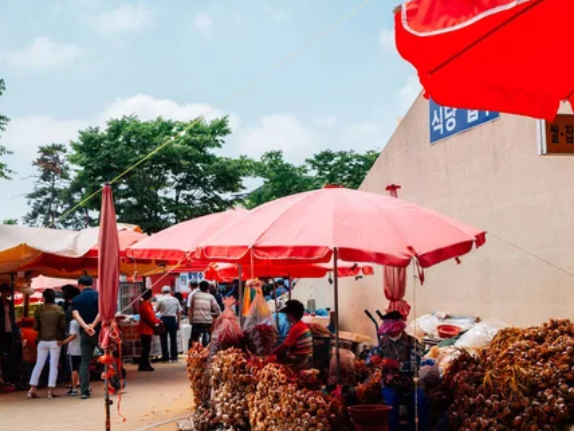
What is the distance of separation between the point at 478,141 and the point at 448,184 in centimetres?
115

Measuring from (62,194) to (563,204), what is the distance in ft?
112

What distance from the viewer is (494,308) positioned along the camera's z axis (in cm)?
1181

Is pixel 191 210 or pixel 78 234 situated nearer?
pixel 78 234

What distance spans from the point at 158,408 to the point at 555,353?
603 cm

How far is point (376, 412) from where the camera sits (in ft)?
22.9

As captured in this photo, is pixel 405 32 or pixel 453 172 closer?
pixel 405 32

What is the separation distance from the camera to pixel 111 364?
7.87 metres

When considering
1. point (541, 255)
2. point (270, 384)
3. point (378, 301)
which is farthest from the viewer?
point (378, 301)

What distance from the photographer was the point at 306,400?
22.1 ft

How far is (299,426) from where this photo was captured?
6683 millimetres

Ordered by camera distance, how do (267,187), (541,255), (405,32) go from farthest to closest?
1. (267,187)
2. (541,255)
3. (405,32)

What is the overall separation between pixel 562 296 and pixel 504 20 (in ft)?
25.5

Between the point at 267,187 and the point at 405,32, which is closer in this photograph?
the point at 405,32

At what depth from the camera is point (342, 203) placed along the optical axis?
24.8 feet

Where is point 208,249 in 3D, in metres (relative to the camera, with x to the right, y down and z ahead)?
(-0.88, 0.38, 7.64)

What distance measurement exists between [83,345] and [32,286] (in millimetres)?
13487

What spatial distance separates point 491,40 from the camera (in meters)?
3.53

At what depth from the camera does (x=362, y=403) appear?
754 cm

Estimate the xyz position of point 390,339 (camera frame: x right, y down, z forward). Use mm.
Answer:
(1213, 1444, 8060)

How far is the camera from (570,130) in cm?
826

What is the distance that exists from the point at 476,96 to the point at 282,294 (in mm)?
20362

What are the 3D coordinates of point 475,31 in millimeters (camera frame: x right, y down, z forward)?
(908, -886, 3360)
